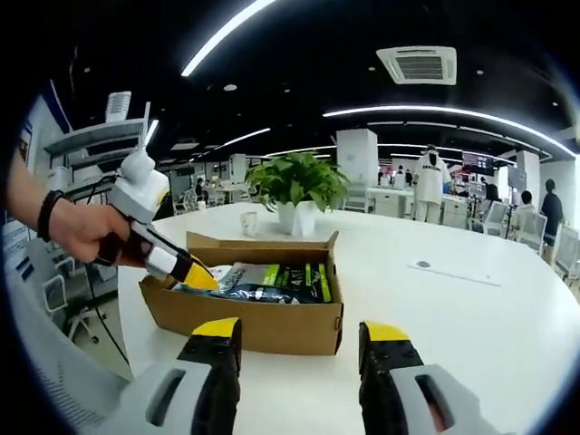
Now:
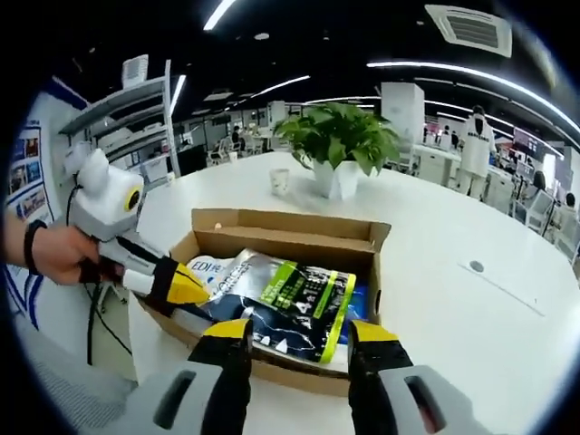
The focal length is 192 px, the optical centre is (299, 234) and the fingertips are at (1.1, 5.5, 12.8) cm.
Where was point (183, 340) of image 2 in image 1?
[181, 328]
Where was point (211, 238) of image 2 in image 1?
[204, 253]
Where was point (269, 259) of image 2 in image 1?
[256, 266]
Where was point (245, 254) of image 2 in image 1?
[237, 264]
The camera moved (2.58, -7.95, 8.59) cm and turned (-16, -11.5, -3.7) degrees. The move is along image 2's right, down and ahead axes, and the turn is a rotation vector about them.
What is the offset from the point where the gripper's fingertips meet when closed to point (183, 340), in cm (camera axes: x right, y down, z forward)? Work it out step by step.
Match in image 1: (181, 328)
Lens distortion: too large to triangulate
Estimated depth ~ 19.0 cm
Right of the camera ~ -15.3 cm
Down from the camera ~ 14.0 cm
From the fingertips = (right, down, depth) - fingertips = (-15.3, 14.0, 19.0) - (1.1, 5.5, 12.8) = (-16.4, 8.5, 6.2) cm
Between the fingers? no
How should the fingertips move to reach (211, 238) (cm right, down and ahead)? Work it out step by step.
Match in image 1: (204, 253)
Lens distortion: small
With the camera's turn undone = (204, 253) rotated by (16, 11.5, 3.7) degrees = (248, 195)
Parallax in y = 195 - 238 = -43 px
Pixels from centre = 195 - 234 = -39 px
Depth = (focal length * move down - pixels from centre * move ahead) / parallax = (192 * (-7.95) - (-39) * 8.59) / (-43) = (-1526.4 - (-335.01)) / (-43) = -1191.39 / (-43) = 27.7 cm
Right of the camera ~ -13.8 cm
Down from the camera ~ 0.7 cm
From the fingertips = (right, down, depth) - fingertips = (-13.8, 0.7, 27.7) - (1.1, 5.5, 12.8) = (-14.9, -4.8, 14.9) cm
Between the fingers? no
